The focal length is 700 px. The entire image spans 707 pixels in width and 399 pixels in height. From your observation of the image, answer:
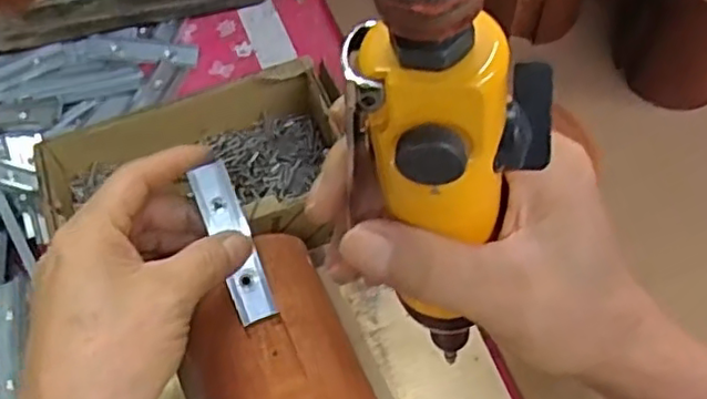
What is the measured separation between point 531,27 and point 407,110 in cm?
34.7

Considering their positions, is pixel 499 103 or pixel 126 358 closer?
pixel 499 103

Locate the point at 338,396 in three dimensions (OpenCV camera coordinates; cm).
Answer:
(-0.7, 9.1, 32.6)

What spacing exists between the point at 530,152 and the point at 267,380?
19.0cm

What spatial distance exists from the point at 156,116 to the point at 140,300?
205mm

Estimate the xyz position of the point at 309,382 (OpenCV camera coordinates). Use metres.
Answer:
(-0.020, 0.083, 0.319)

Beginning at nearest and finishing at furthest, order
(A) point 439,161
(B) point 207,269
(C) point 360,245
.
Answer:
(A) point 439,161
(C) point 360,245
(B) point 207,269

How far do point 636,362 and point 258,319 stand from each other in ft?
0.577

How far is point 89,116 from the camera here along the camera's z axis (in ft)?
1.580

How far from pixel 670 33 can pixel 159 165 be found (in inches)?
12.36

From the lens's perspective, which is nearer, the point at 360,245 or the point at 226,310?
the point at 360,245

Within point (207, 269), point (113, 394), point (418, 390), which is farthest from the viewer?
point (418, 390)

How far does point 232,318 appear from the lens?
0.338 m

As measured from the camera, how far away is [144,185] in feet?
1.022

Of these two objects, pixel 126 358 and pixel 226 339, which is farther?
pixel 226 339

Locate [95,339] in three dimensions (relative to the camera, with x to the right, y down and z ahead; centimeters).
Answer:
(-9.6, 5.2, 26.4)

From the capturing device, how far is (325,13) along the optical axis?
21.19 inches

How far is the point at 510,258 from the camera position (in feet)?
0.687

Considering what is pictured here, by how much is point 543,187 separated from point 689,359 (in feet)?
0.304

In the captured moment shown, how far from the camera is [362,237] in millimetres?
210

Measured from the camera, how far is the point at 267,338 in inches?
13.41

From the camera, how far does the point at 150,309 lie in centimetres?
27.7

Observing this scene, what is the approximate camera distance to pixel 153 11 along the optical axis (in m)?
0.511
